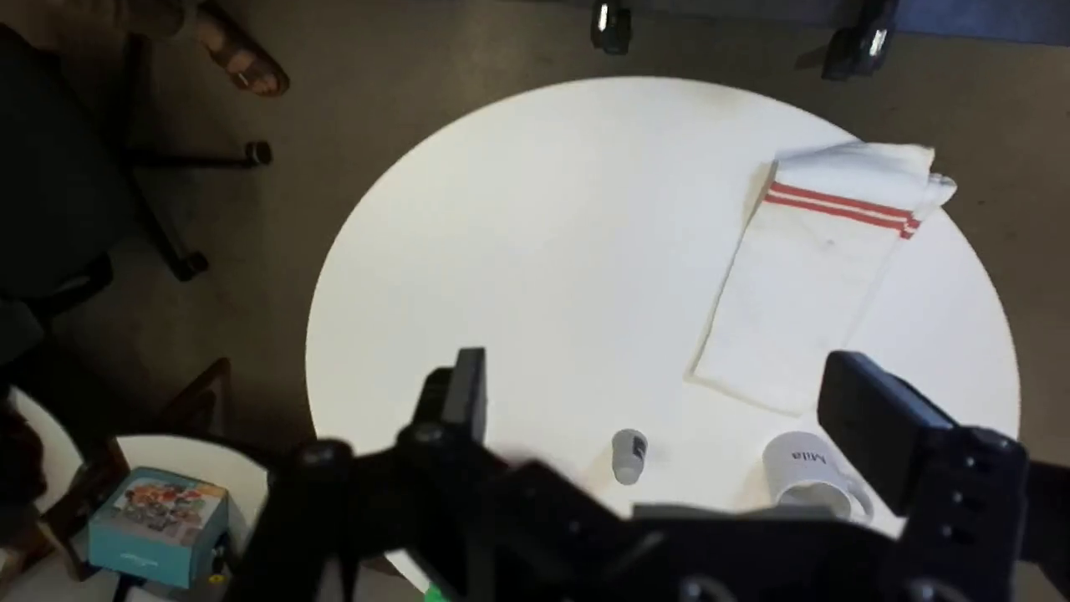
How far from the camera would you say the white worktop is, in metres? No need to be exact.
0.76 m
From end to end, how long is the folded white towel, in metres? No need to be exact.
0.32 m
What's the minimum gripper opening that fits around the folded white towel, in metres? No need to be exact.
0.15 m
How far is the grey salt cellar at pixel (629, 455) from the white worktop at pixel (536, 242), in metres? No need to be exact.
0.29 m
